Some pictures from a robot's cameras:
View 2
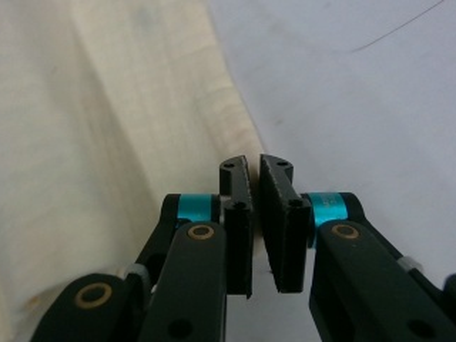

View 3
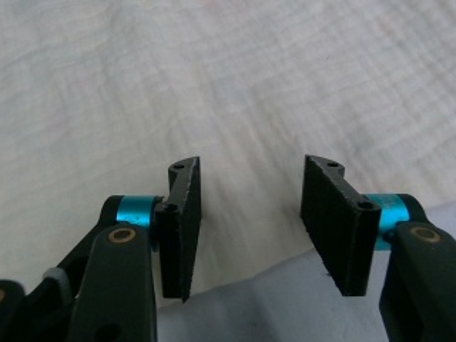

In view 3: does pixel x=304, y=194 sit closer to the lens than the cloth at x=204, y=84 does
Yep
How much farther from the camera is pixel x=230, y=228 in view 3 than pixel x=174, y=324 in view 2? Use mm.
61 millimetres
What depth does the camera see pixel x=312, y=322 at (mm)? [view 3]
95 millimetres
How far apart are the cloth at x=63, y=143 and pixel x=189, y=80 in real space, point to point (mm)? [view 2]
54 millimetres
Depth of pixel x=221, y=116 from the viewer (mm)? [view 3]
128 millimetres
